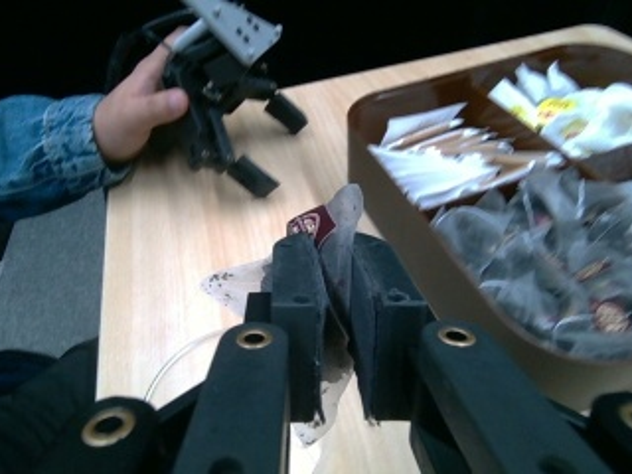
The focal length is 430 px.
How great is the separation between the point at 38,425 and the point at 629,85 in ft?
1.82

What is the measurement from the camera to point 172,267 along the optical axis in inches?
12.70

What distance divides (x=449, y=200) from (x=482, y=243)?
0.04 metres

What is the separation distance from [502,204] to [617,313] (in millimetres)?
92

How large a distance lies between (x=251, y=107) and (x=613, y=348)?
0.39 metres

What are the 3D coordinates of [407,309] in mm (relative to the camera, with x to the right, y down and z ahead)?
(16, 13, 76)

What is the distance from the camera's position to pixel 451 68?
497 millimetres

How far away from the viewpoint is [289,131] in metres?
0.43

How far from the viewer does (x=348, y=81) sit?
49.7 cm

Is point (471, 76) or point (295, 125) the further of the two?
point (295, 125)

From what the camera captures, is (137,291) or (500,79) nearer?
(137,291)

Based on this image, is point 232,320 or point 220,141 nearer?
point 232,320

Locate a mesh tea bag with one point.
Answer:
[328, 232]

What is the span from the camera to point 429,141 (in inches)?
13.91

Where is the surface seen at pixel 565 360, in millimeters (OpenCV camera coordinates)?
(110, 55, 195)

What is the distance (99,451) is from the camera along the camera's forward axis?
5.0 cm

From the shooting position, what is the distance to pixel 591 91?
1.195 feet

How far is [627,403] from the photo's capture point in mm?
58
